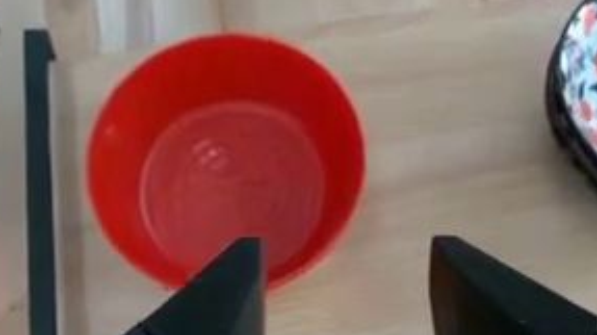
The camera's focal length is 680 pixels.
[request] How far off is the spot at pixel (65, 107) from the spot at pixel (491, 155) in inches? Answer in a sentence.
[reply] It comes to 8.7 in.
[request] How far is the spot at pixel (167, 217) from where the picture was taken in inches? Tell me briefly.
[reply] 12.3 in.
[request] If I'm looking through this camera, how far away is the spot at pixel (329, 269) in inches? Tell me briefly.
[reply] Looks like 12.7 in.
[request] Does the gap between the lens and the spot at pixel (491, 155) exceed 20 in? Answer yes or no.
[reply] No
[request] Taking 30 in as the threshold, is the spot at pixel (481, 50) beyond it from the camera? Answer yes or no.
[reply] No
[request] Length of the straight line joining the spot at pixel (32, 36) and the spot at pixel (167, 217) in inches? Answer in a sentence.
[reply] My estimate is 4.5 in.
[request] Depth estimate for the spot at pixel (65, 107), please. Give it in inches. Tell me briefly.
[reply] Approximately 13.8 in.
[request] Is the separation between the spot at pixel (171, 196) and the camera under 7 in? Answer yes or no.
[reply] No
